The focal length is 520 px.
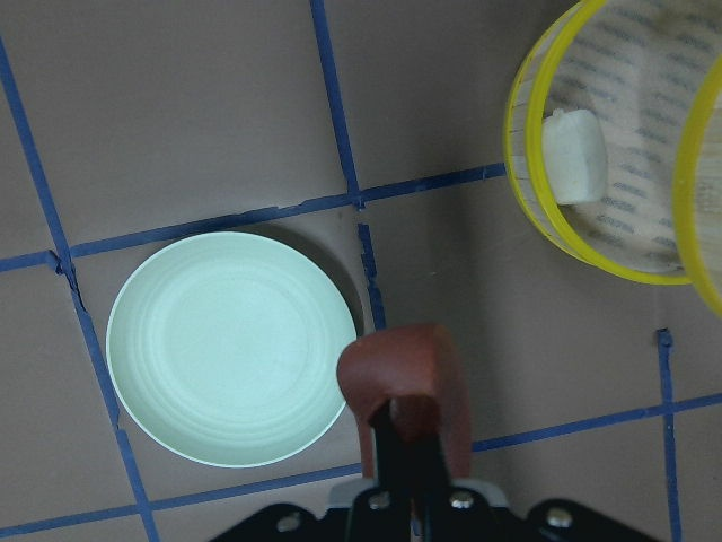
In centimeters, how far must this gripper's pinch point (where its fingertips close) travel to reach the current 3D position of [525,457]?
36.2

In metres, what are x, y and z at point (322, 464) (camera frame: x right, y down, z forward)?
(-0.038, 0.173, 0.472)

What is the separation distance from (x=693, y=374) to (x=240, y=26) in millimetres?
479

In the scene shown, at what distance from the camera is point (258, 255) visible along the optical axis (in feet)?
1.369

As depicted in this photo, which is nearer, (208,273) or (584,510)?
(584,510)

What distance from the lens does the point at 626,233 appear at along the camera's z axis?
40.7 cm

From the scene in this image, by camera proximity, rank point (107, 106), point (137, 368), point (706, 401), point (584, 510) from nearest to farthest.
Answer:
point (584, 510), point (107, 106), point (137, 368), point (706, 401)

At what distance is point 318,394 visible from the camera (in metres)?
0.443

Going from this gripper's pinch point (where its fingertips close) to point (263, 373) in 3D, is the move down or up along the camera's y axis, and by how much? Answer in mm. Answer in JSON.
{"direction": "down", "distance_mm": 27}

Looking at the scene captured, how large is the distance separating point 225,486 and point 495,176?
36.0 centimetres

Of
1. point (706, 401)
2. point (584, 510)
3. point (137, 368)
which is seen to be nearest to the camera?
point (584, 510)

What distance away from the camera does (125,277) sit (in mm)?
428

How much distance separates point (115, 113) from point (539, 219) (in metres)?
0.335

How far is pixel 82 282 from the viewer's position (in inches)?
16.86

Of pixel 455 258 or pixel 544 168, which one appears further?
pixel 455 258

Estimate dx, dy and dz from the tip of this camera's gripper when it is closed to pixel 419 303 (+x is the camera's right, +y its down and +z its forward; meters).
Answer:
(0.034, -0.032, 0.282)

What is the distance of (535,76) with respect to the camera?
0.361 m

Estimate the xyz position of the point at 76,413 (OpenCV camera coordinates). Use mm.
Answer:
(-249, 122, 453)

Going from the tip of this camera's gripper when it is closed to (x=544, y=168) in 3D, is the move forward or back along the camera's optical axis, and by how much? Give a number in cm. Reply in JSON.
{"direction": "forward", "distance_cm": 19.9}

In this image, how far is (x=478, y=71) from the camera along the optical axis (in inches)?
15.88

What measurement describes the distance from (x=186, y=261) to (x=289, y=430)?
16.5cm

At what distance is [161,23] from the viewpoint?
15.29 inches

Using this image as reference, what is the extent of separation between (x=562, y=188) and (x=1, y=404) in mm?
489

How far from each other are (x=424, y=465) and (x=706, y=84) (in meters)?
0.292

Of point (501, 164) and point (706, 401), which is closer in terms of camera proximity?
point (501, 164)

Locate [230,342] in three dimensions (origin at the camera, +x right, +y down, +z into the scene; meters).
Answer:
(-0.112, 0.058, 0.438)

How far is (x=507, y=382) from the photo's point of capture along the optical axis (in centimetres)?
46.0
